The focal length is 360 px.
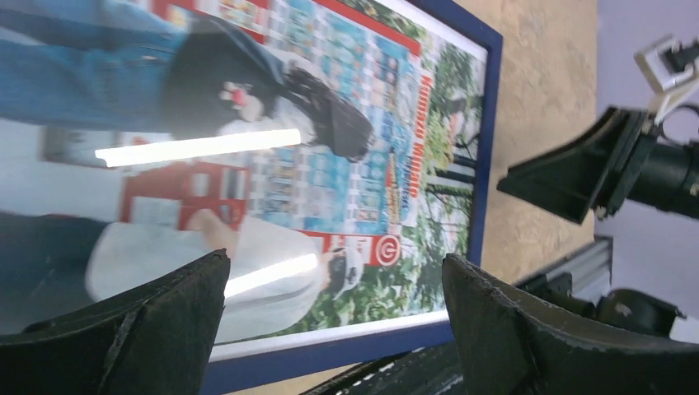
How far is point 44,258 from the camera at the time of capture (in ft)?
0.586

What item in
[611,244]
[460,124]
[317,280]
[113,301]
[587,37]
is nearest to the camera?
[113,301]

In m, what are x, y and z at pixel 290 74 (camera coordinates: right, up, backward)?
(-0.047, 0.092, -0.257)

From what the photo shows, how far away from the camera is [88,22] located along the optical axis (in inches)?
7.28

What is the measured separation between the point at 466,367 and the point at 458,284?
2.7 cm

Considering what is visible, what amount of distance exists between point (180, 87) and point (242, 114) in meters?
0.041

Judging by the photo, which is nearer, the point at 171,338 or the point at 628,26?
the point at 171,338

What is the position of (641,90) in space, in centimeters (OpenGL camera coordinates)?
(50.9, 19.5, -62.2)

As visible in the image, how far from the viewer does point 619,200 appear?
0.982ft

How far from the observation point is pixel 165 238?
21.3 centimetres

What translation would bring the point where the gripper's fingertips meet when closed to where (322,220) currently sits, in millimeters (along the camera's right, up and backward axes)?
(-17, 8, -130)

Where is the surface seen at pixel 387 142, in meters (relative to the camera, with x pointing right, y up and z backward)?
(0.028, 0.051, -0.314)

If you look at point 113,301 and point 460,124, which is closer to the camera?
point 113,301

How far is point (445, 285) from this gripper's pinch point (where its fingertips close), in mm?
46

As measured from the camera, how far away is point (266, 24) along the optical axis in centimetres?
24.2

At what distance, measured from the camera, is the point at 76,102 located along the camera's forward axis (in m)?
0.184

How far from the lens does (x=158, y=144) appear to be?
8.16 inches

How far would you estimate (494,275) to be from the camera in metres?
0.446

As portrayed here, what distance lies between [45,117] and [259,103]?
0.115m

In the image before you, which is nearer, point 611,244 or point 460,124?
point 460,124

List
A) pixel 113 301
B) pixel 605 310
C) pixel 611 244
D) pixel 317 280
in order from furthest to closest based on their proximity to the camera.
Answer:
pixel 611 244, pixel 605 310, pixel 317 280, pixel 113 301

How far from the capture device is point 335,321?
286 mm

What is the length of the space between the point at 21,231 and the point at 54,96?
0.229ft

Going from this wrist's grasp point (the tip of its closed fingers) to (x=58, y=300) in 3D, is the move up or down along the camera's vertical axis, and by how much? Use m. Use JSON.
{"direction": "down", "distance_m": 0.028}

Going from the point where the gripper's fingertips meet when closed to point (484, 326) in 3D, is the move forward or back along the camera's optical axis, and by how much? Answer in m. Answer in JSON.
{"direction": "back", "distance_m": 0.047}

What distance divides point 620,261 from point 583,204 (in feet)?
1.688

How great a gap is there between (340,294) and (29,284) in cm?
19.3
